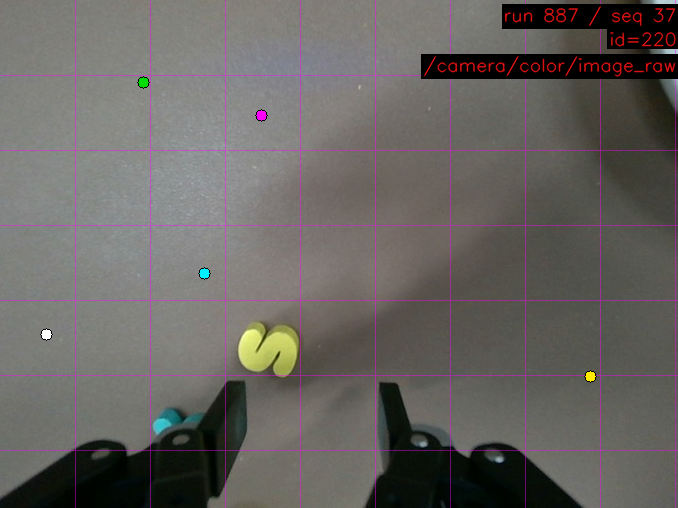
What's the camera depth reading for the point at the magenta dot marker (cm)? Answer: I'd estimate 16.0cm.
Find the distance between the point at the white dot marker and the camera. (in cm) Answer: About 17.9cm from the camera.
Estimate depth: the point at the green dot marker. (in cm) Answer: It's roughly 15.8cm from the lens.
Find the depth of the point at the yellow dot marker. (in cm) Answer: Close to 18.1cm.
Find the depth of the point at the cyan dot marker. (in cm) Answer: The point at the cyan dot marker sits about 17.3cm away.
